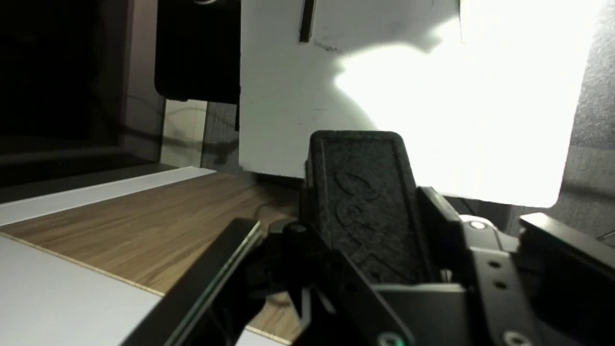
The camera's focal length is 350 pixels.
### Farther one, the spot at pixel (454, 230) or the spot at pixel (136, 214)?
the spot at pixel (136, 214)

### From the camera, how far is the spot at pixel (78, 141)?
1.248m

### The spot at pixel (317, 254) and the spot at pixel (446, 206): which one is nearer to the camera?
the spot at pixel (317, 254)

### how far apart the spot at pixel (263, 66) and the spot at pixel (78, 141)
1.168m

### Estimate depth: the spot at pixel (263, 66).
0.363m

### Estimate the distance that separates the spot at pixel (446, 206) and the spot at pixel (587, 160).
1.289m

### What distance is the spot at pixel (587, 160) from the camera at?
1.122m

